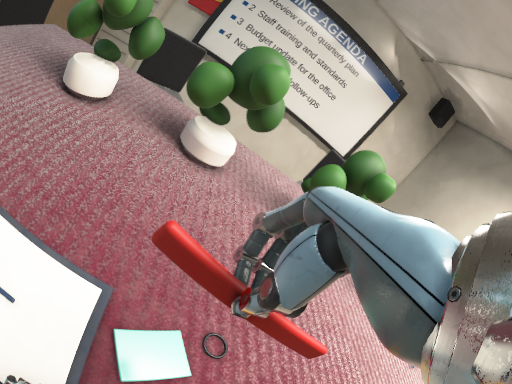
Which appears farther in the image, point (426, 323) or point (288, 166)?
point (288, 166)

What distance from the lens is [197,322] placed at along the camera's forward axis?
1.476 ft

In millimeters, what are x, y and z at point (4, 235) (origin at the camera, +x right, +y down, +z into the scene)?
(-463, 80, 246)

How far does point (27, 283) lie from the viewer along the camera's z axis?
0.239m

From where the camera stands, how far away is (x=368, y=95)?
9.688 feet

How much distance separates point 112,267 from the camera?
408 mm

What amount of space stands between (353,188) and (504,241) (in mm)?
1025

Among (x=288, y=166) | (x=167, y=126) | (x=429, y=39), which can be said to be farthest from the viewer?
(x=288, y=166)

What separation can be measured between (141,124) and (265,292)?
3.098ft

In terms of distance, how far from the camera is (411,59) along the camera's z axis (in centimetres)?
272.7

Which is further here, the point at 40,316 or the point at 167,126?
the point at 167,126

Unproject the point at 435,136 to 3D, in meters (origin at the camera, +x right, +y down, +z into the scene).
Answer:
(3.356, -1.038, 3.402)

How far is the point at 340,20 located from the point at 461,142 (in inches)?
115.56

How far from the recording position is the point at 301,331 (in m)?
0.196

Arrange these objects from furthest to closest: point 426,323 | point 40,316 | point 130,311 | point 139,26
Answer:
1. point 139,26
2. point 130,311
3. point 40,316
4. point 426,323

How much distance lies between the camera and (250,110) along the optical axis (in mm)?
971

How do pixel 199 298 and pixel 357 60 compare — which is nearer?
pixel 199 298

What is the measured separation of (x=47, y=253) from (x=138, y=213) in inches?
10.78

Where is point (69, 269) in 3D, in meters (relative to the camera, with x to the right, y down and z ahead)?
(-0.348, 0.145, 0.324)

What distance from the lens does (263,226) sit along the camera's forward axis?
189mm

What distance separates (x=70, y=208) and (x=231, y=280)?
0.476 metres

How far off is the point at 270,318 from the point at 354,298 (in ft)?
3.326

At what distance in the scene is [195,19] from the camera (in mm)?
2520
